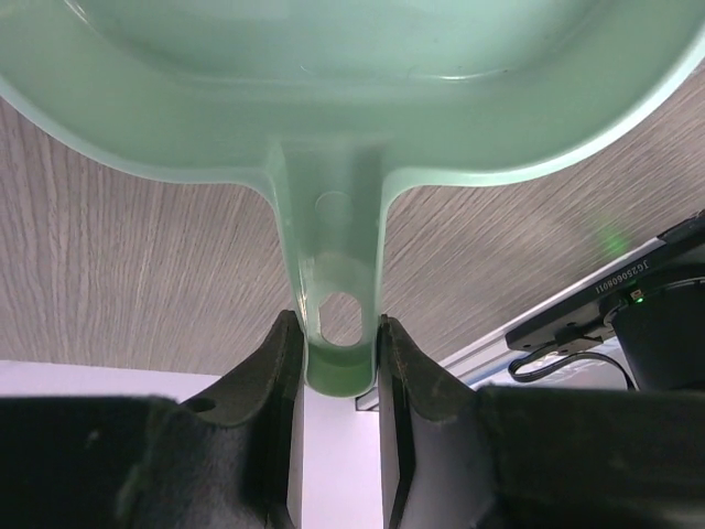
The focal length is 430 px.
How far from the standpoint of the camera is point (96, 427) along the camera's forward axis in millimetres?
32

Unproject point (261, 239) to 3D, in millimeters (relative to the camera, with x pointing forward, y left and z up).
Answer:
(196, 41, 12)

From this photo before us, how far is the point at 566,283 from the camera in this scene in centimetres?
25.9

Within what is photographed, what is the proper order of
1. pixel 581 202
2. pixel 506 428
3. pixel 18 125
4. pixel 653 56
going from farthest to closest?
pixel 581 202, pixel 18 125, pixel 653 56, pixel 506 428

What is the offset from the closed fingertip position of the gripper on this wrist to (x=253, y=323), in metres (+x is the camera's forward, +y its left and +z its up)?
(0.122, 0.059, -0.017)

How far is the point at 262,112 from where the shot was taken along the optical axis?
0.103 meters

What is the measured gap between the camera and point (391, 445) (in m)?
0.087

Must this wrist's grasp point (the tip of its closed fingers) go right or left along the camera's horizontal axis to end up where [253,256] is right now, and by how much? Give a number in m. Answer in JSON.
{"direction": "left", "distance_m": 0.044}

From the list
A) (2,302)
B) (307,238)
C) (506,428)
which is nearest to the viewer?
(506,428)

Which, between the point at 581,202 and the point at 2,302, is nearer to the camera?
the point at 581,202

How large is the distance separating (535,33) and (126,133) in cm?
9.4

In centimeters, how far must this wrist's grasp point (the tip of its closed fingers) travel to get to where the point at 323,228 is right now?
5.1

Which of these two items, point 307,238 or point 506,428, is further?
point 307,238

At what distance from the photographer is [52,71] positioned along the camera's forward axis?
8.8 centimetres

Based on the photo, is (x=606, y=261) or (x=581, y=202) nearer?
(x=581, y=202)

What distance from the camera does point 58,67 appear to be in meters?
0.089

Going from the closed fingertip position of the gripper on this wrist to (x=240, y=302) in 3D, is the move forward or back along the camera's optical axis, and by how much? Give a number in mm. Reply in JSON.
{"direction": "forward", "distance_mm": 96}

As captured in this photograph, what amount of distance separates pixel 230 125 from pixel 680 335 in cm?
23.9

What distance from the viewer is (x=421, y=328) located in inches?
11.80

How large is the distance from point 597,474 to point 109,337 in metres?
0.298

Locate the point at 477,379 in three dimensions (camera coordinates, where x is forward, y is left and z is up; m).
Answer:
(0.413, -0.119, -0.108)

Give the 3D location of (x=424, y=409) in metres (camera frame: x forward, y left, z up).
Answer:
(0.066, -0.011, -0.022)

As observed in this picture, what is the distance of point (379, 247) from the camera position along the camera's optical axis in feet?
0.352

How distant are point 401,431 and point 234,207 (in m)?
0.129

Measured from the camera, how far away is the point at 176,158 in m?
0.093

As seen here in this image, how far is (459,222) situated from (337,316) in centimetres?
7.8

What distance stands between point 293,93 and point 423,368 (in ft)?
0.236
